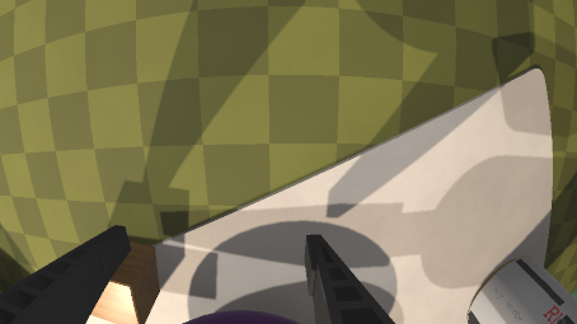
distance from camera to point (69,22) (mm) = 88
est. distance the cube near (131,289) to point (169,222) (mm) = 36
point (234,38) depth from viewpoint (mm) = 97
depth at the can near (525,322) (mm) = 95
